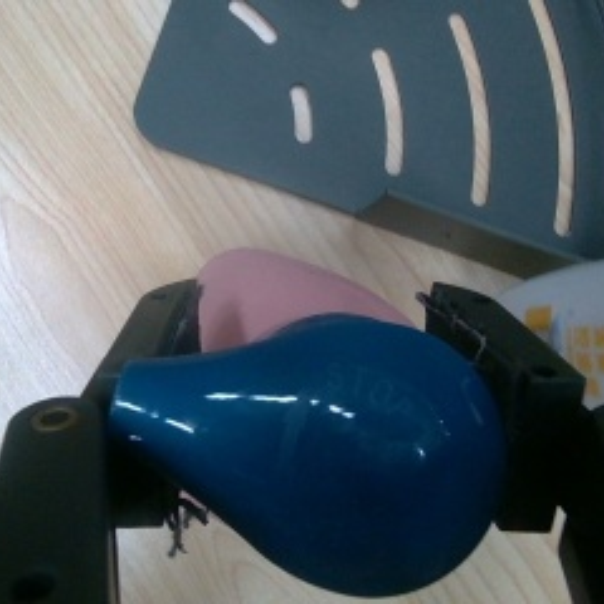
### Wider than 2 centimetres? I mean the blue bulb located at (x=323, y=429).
Yes.

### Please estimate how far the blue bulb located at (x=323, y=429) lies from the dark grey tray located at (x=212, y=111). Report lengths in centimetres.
18.6 centimetres.

